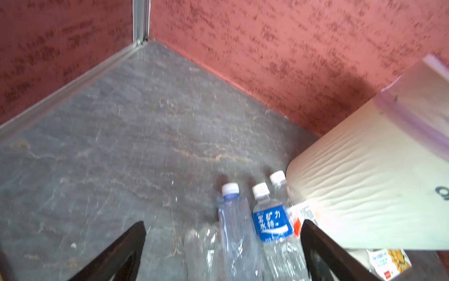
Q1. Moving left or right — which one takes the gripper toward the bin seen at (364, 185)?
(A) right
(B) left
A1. (A) right

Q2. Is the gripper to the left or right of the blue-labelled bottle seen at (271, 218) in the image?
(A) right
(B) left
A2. (B) left

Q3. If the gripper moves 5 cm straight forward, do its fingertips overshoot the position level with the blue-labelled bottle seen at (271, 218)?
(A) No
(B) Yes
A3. (A) No

